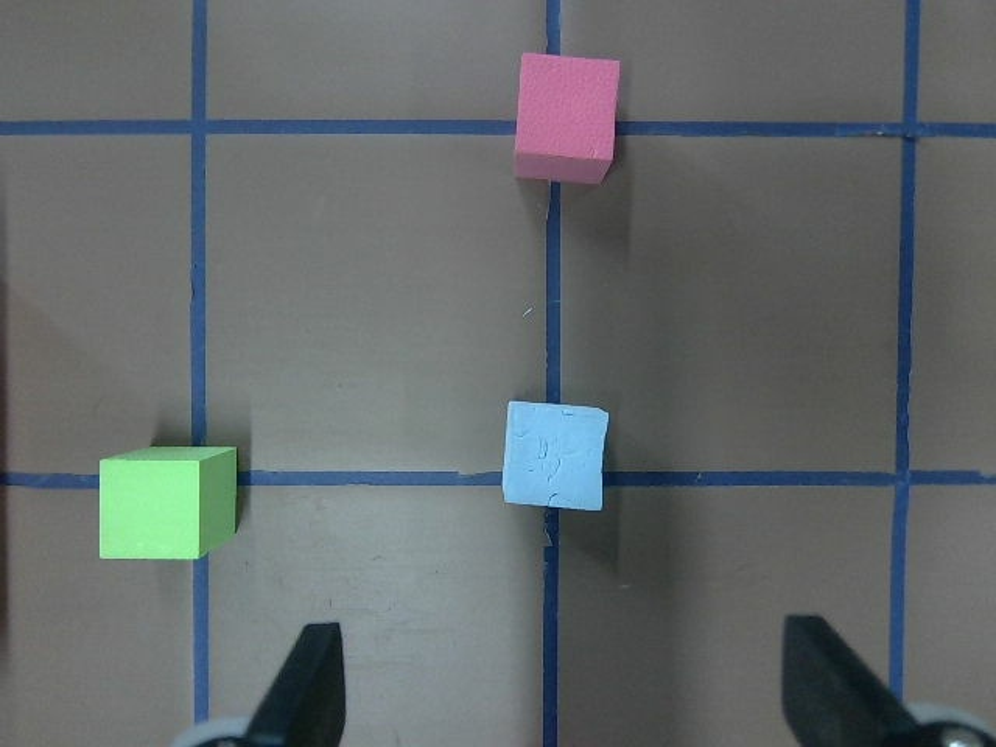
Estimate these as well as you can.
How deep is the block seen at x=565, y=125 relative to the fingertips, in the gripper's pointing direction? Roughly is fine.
around 290 mm
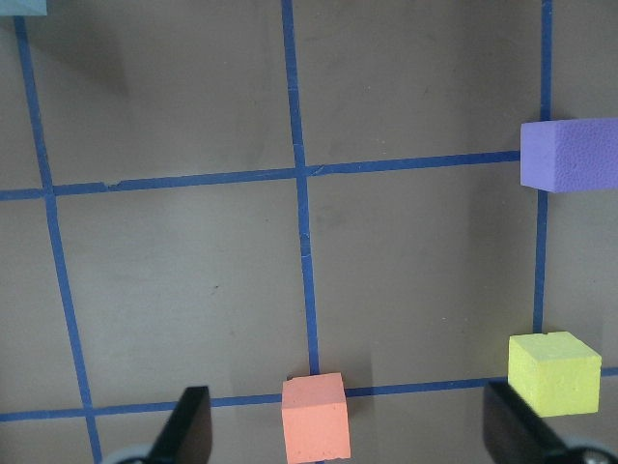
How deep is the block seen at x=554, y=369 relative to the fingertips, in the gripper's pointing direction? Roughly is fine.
around 247 mm
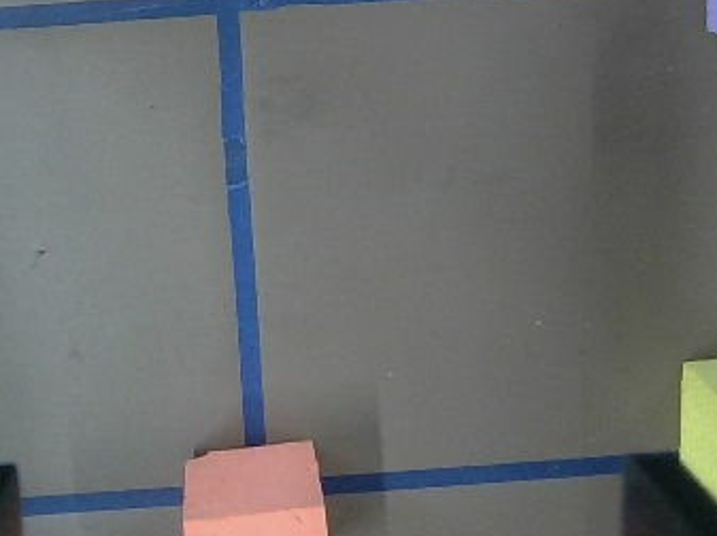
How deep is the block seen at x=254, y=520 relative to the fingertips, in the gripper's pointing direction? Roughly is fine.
around 247 mm
